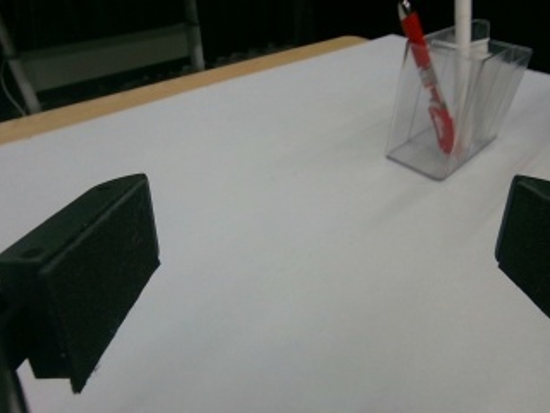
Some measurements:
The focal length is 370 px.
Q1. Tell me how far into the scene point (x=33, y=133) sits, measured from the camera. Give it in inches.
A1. The camera is 16.6 in from point (x=33, y=133).

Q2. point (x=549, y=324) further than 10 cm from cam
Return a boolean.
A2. True

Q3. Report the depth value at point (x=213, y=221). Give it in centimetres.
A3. It's 27.8 cm away.

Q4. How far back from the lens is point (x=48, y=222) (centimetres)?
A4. Its depth is about 7.1 cm.

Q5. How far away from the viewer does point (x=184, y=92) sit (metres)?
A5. That's 0.464 m.

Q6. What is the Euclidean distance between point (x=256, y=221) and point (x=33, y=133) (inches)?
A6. Somewhere around 11.9 in.

